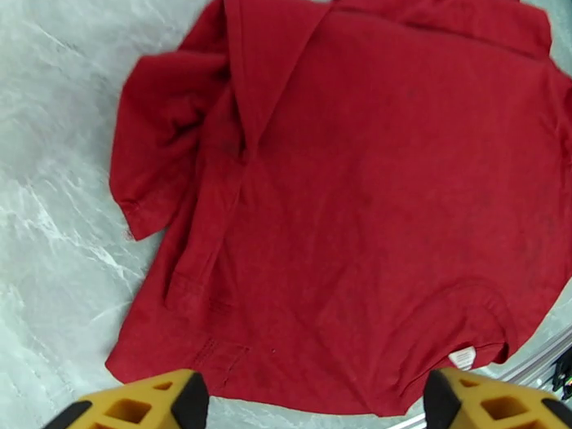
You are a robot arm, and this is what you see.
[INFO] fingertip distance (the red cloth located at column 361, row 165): 0.187 m.
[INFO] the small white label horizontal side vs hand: Right.
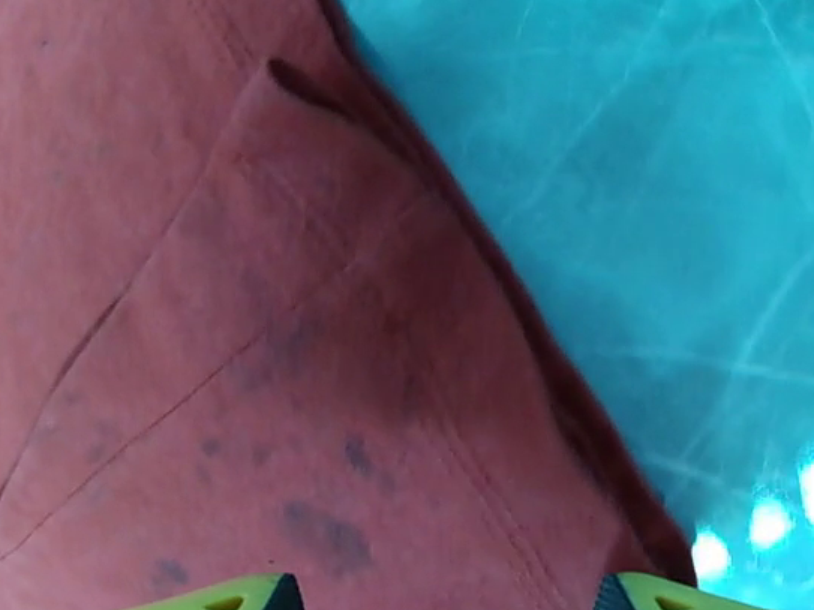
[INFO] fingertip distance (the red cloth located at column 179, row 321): 0.085 m.
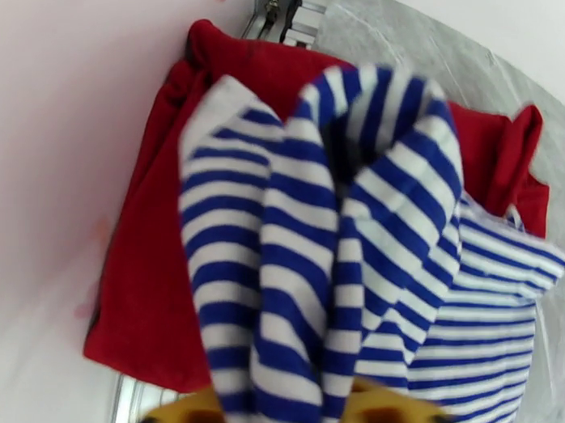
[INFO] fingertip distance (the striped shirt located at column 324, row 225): 0.054 m.
